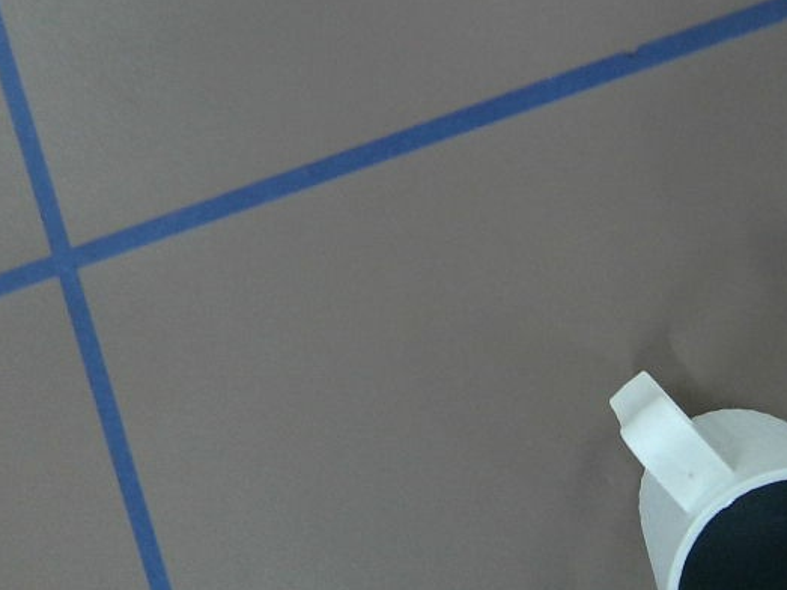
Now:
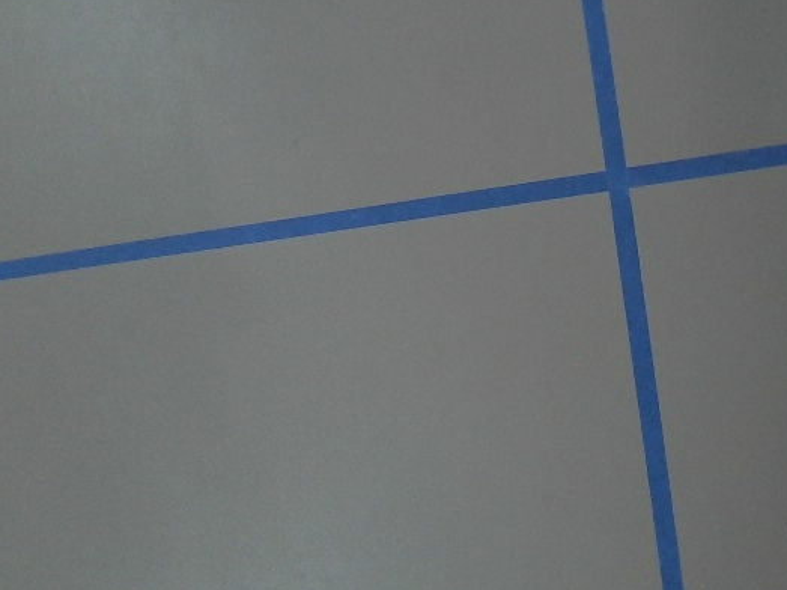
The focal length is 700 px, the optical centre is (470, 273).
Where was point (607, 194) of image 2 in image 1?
[56, 279]
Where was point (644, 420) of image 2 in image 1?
[137, 511]
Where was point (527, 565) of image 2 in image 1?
out of view
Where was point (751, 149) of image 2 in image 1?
[191, 207]
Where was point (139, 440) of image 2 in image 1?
out of view
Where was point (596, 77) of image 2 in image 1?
[32, 158]
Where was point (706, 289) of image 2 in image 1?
[173, 362]
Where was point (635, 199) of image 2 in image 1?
[90, 278]
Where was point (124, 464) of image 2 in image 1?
out of view
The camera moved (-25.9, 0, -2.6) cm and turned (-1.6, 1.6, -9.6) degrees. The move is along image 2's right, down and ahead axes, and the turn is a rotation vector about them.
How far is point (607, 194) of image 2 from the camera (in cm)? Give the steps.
Match in image 1: (56, 279)
Lens distortion: small
Corrected for the turn = (56, 279) rotated by (1.6, -1.6, 9.6) degrees = (35, 187)
Shift in x = 35 − 607 = -572 px
Pixels from centre = 35 − 470 = -435 px
Depth = (focal length × move right − pixels from centre × move ahead) ÷ shift = (700 × (-25.9) − (-435) × (-2.6)) ÷ (-572) = (-18130 − 1131) ÷ (-572) = -19261 ÷ (-572) = 33.7 cm
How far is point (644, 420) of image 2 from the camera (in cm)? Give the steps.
Match in image 1: (137, 511)
Lens distortion: small
Corrected for the turn = (137, 511) rotated by (1.6, -1.6, 9.6) degrees = (82, 432)
Shift in x = 82 − 644 = -562 px
Pixels from centre = 82 − 470 = -388 px
Depth = (focal length × move right − pixels from centre × move ahead) ÷ shift = (700 × (-25.9) − (-388) × (-2.6)) ÷ (-562) = (-18130 − 1008.8) ÷ (-562) = -19138.8 ÷ (-562) = 34.1 cm
